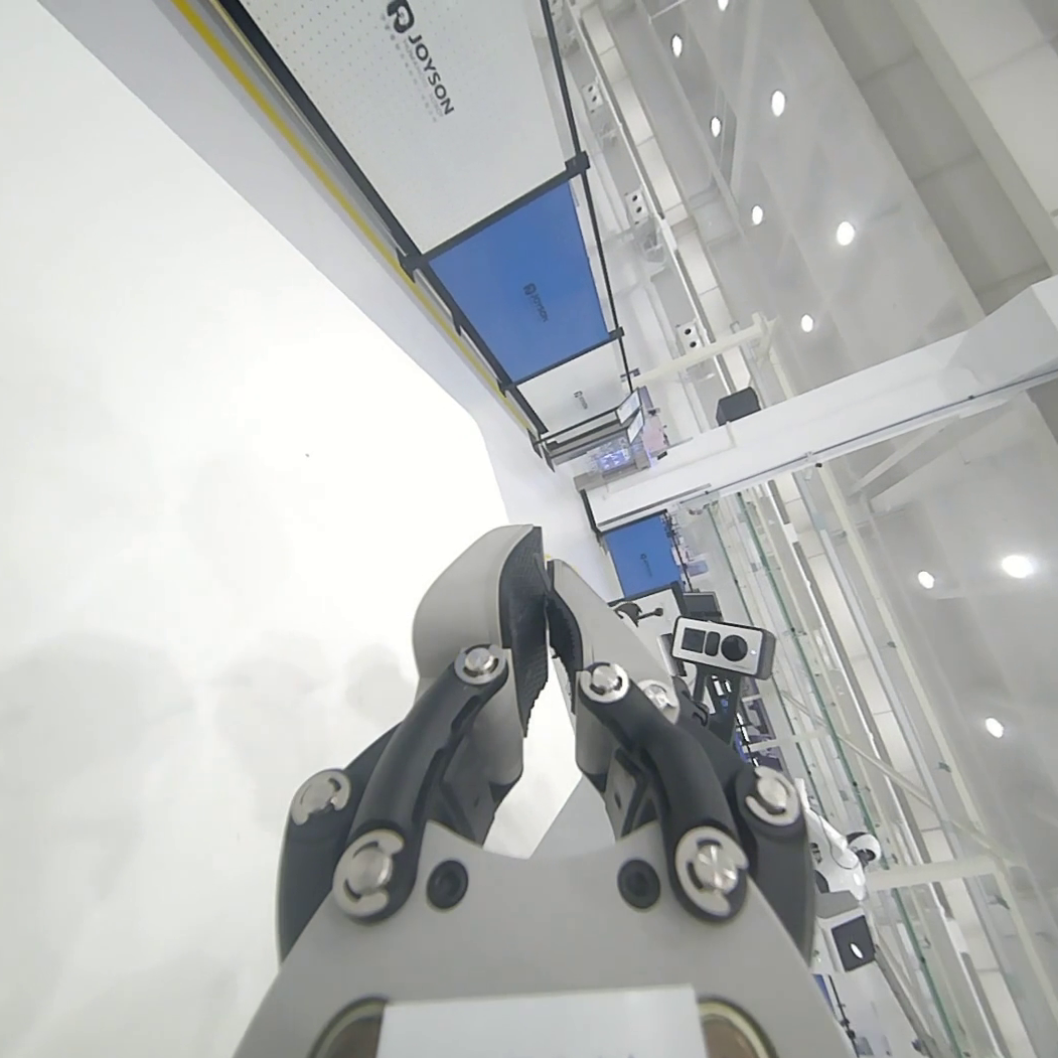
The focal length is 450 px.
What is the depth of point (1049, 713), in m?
2.863
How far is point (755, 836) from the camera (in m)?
0.065
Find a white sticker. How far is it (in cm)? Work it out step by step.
Location: (619, 1024)
Endpoints: (383, 1024), (699, 1024)
Span in pixels = 699 - 383 = 316 px
Actual span: about 3.2 cm
Depth = focal length * actual span / span in pixels = 450 * 3.2 / 316 = 4.6 cm
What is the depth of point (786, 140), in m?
3.554
